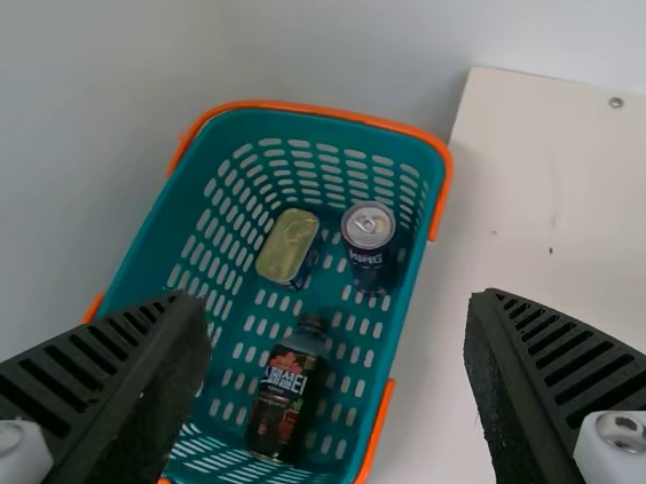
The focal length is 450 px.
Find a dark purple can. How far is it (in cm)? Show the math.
Pixel: (368, 222)
Opposite edges: (346, 248), (392, 248)
Apparent span = 392 - 346 = 46 px
True span ≈ 4.6 cm
Depth = focal length × true span / apparent span = 450 × 4.6 / 46 = 45.0 cm
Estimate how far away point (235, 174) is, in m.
0.522
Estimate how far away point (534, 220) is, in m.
0.456
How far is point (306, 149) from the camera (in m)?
0.527
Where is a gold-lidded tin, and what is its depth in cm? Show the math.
Pixel: (291, 251)
Opposite edges: (275, 283), (310, 213)
Apparent span = √((310 - 275)² + (283 - 213)²) = 78 px
True span ≈ 10.3 cm
Depth = focal length × true span / apparent span = 450 × 10.3 / 78 = 59.4 cm
